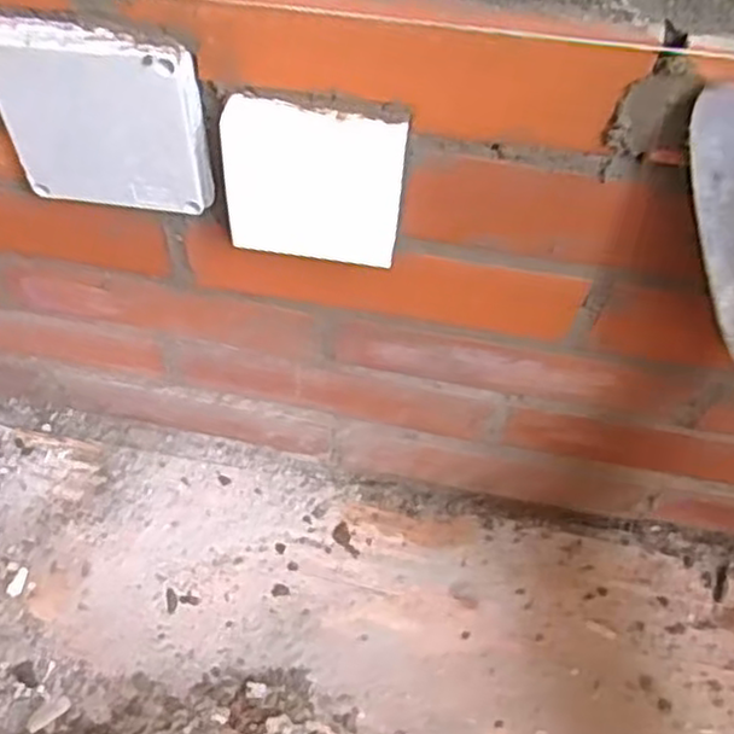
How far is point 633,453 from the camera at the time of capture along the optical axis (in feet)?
1.987

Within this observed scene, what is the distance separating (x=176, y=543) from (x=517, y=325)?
0.320 m

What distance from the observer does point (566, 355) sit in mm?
517

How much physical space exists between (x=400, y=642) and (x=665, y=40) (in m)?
0.432

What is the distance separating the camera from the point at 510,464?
0.639 meters

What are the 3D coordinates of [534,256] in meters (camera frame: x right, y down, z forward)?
(0.088, -0.058, 0.459)

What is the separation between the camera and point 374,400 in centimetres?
60.6

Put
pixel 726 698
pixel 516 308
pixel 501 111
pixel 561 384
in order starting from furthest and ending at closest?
pixel 726 698 > pixel 561 384 > pixel 516 308 > pixel 501 111

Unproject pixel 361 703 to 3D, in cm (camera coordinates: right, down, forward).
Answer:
(-0.4, 24.1, 58.5)

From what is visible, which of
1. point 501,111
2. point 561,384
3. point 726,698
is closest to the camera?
point 501,111

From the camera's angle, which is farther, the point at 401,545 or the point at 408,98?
the point at 401,545

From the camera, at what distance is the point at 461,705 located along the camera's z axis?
58.8 centimetres

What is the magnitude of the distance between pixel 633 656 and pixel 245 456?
332mm

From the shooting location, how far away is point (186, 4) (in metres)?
0.358

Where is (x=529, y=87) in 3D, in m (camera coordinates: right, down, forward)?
(0.068, -0.119, 0.369)

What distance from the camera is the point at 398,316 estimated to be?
51.0 cm

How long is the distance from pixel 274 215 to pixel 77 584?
1.170 feet

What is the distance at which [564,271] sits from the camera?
463mm

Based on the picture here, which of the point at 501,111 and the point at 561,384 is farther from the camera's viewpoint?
the point at 561,384

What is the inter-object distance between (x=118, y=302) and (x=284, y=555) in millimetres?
237

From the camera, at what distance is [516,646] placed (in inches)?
24.14

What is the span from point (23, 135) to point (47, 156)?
0.016 metres
